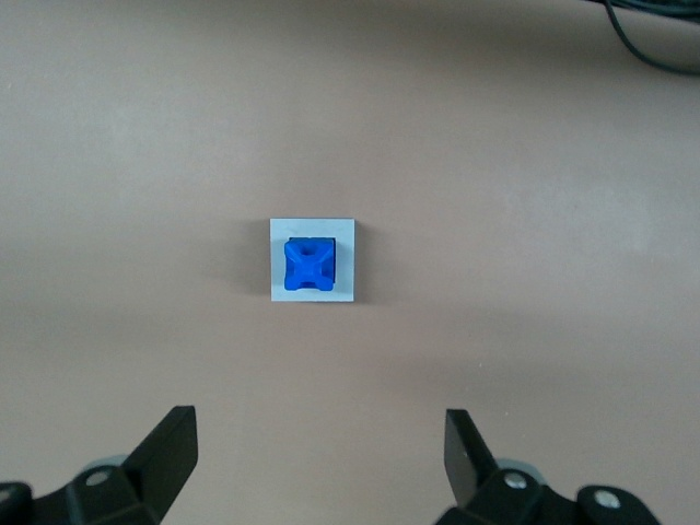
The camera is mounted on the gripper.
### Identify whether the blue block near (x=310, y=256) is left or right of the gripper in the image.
left

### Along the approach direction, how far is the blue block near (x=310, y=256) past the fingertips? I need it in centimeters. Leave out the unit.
23.8

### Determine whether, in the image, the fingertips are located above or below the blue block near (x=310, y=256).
below

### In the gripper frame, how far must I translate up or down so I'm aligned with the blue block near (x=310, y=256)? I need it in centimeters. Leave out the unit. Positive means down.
-2.9

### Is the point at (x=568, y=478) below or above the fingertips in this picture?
below

